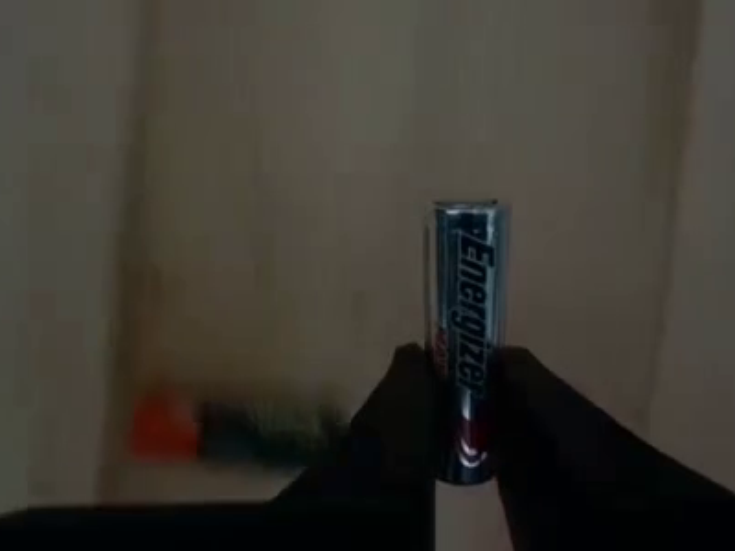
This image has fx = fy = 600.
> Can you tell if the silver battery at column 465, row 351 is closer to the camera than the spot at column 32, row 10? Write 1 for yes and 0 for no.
1
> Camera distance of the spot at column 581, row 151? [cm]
Roughly 14.2 centimetres.
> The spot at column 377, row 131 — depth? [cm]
I'd estimate 14.0 centimetres.
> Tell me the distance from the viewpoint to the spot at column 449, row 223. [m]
0.085 metres or so.
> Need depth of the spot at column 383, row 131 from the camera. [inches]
Roughly 5.5 inches.
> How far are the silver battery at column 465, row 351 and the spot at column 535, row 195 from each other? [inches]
About 2.7 inches.
